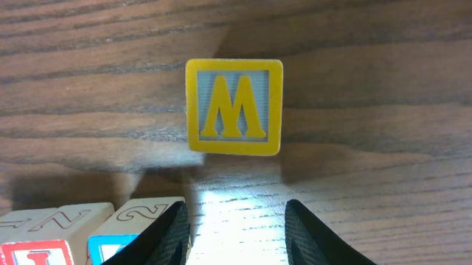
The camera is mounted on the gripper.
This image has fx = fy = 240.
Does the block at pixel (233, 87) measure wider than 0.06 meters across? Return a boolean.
False
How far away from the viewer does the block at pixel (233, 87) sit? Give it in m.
0.075 meters
